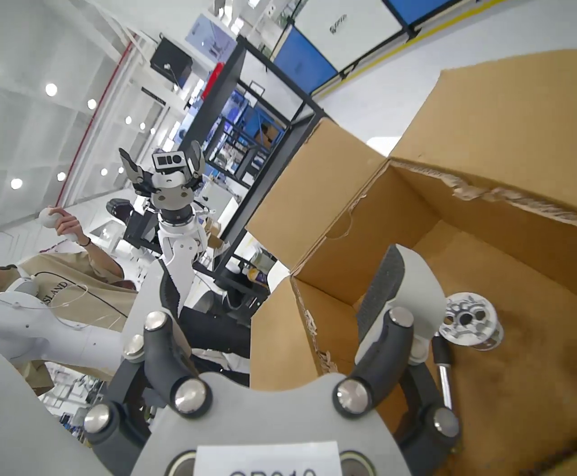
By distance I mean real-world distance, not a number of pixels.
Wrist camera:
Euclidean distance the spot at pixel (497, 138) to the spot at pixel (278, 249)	12 in
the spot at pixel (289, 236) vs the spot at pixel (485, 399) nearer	The spot at pixel (485, 399)
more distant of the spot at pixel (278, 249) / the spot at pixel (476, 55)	The spot at pixel (476, 55)
